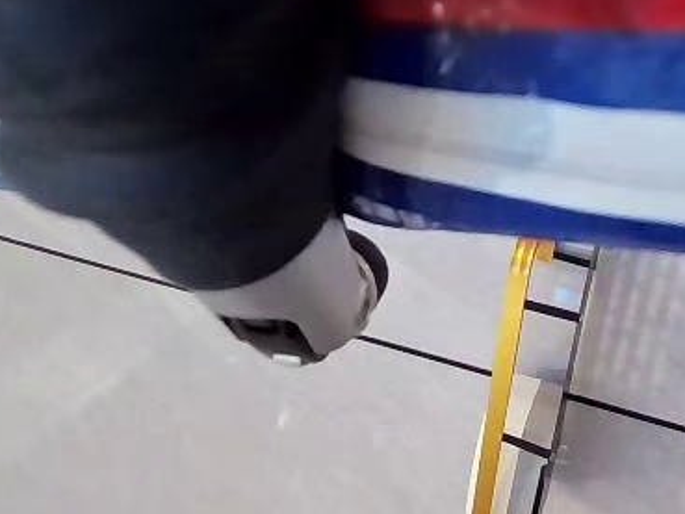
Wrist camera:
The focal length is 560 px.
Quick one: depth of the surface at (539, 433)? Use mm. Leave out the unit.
354
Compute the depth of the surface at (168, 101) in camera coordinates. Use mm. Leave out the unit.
61
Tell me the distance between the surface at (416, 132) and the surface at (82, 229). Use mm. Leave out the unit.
609
